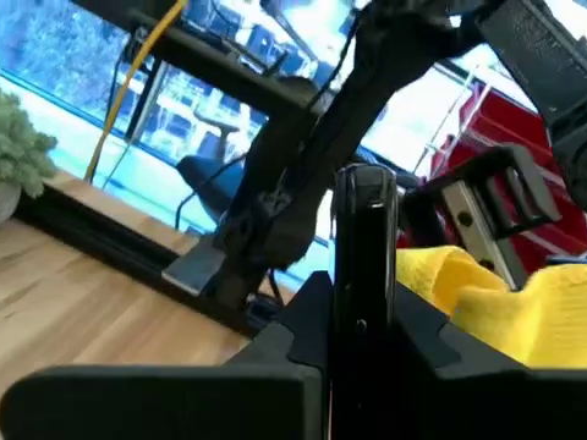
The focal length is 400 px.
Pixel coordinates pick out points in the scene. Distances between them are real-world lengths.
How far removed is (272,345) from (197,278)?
46.2 cm

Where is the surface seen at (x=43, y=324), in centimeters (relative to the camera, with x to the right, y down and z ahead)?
(-23.8, 10.0, 37.7)

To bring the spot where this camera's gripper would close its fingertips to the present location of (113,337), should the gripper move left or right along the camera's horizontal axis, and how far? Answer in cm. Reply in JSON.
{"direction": "left", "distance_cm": 19.6}

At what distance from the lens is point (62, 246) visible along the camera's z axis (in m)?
0.497

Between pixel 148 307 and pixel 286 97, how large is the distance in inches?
18.75

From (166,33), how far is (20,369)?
0.691m

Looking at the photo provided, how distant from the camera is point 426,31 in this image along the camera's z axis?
381 millimetres

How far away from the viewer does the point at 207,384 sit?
0.035 metres

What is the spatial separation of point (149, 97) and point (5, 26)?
1.414 meters

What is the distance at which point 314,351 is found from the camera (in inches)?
2.46

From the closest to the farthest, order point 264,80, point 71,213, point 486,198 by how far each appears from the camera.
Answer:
point 486,198 < point 71,213 < point 264,80

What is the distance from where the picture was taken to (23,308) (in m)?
0.382

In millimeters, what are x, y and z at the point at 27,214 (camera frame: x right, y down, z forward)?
(-335, -7, 501)

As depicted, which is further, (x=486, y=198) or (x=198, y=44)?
(x=198, y=44)

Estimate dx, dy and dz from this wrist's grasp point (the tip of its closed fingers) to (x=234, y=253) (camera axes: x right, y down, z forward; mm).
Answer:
(-84, 20, 373)

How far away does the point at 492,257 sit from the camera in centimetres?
22.7

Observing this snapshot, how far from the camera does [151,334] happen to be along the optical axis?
431 mm

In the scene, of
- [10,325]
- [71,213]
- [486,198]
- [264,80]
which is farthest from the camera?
[264,80]

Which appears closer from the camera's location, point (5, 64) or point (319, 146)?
point (319, 146)

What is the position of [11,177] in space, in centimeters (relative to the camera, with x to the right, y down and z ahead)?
(-29.6, -4.4, 41.9)

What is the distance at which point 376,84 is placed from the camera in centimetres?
40.2

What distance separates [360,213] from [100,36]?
3604 millimetres

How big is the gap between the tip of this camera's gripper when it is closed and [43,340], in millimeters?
358

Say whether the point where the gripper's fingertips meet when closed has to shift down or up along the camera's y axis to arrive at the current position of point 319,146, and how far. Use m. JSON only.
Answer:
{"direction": "up", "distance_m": 0.102}

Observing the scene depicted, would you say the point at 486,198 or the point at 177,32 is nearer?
the point at 486,198

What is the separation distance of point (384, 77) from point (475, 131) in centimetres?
144.2

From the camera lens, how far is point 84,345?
378 mm
